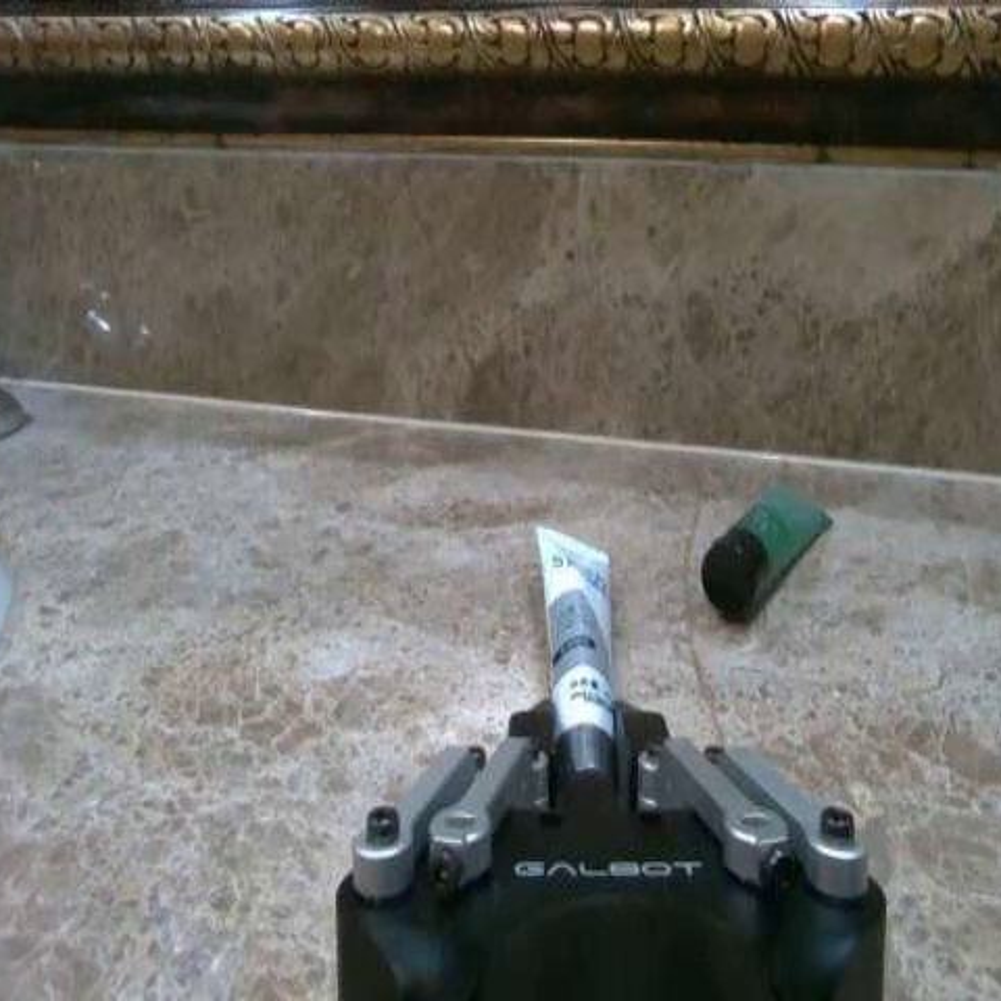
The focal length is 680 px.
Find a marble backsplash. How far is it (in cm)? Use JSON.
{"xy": [922, 318], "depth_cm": 35.6}
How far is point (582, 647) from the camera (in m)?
0.226
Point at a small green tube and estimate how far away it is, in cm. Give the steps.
Position in the image: (745, 564)
Edges: (731, 528), (784, 572)
Span in the image = sqrt((784 - 731)^2 + (572 - 528)^2) = 69 px
Real span: about 2.9 cm
Depth = focal length * real span / span in the image = 680 * 2.9 / 69 = 28.6 cm
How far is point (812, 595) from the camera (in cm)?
29.7
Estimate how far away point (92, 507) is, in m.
0.356
